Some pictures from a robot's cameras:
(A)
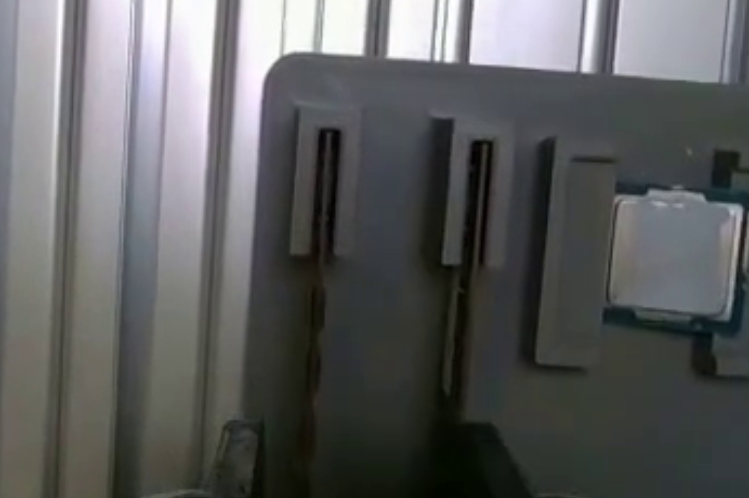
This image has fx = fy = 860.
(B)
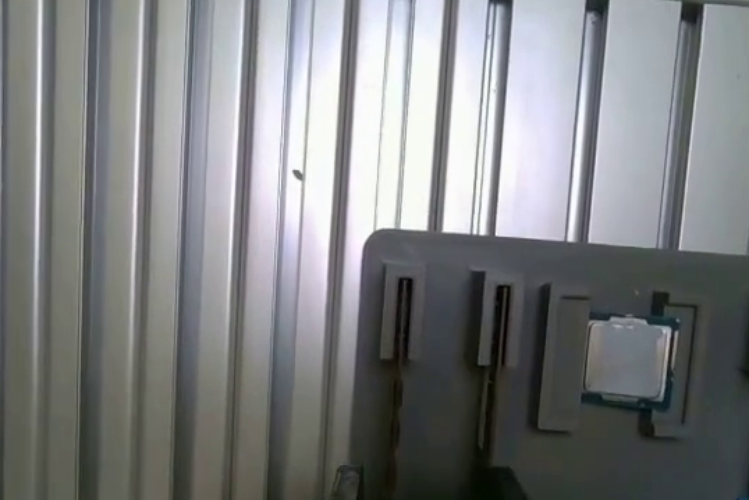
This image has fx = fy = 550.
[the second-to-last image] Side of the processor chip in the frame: right.
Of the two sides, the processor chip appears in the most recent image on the right.
